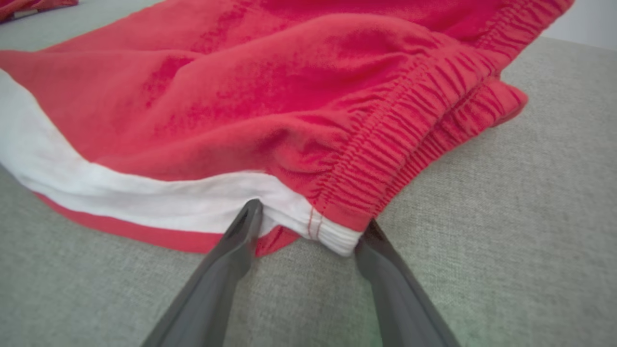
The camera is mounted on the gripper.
What is the true 3D distance from the spot at pixel x=416, y=268 to the spot at pixel x=432, y=157?
Options: 42 mm | 189 mm | 89 mm
Answer: 42 mm
Camera-wise, the spot at pixel x=516, y=104 or the spot at pixel x=432, y=165, which is closer?
Options: the spot at pixel x=432, y=165 | the spot at pixel x=516, y=104
Answer: the spot at pixel x=516, y=104
How far is the spot at pixel x=432, y=157 from where the picture was taken?
Options: 90 mm | 127 mm
Answer: 90 mm
What's the distance to the spot at pixel x=283, y=142 from the camera position?
Options: 159 mm | 84 mm | 45 mm | 299 mm
Answer: 84 mm
If I'm looking through this camera, how far away is the spot at pixel x=416, y=268?
Options: 52 mm | 31 mm | 86 mm
Answer: 86 mm
